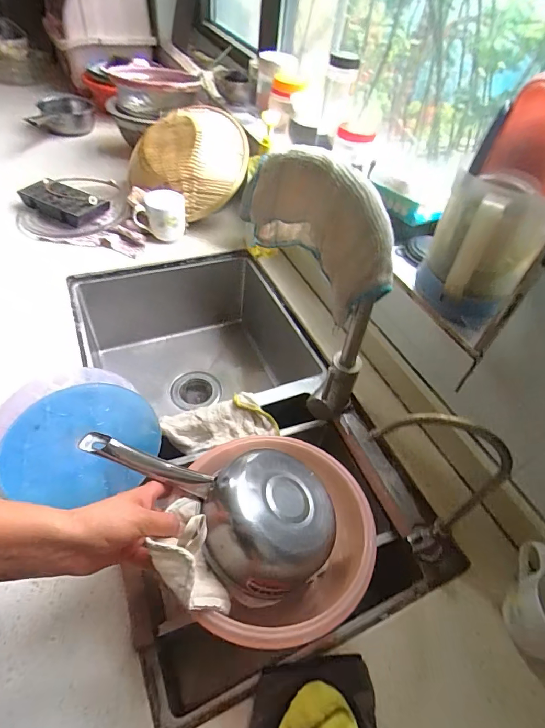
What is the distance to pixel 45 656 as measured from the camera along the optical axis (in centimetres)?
39.0

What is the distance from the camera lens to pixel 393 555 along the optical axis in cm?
50.7

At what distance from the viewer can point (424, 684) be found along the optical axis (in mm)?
414

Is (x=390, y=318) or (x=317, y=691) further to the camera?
(x=390, y=318)

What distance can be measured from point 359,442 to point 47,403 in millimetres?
453

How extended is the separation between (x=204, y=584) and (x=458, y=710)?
0.28 meters

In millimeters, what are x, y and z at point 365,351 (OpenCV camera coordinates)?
(155, -21, 667)

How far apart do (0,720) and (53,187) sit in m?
0.87

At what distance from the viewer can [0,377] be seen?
0.60 meters

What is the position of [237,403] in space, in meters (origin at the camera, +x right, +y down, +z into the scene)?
(-0.055, 0.061, 0.621)

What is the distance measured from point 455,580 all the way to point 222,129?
0.93 meters

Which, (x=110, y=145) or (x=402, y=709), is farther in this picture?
(x=110, y=145)

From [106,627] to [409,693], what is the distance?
318 millimetres

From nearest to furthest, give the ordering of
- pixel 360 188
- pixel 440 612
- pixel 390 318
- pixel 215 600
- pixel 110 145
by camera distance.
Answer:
pixel 215 600 < pixel 360 188 < pixel 440 612 < pixel 390 318 < pixel 110 145

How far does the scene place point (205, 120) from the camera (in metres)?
0.88

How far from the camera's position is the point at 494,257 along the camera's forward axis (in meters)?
0.46

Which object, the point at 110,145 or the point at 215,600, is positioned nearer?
the point at 215,600

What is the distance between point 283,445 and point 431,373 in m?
0.32

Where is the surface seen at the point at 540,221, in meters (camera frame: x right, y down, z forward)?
(0.288, -0.153, 0.428)

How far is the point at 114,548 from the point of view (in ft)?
1.19

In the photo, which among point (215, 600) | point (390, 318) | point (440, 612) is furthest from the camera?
point (390, 318)

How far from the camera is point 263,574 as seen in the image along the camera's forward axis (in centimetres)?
39.0

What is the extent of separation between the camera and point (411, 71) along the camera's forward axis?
83.06 inches
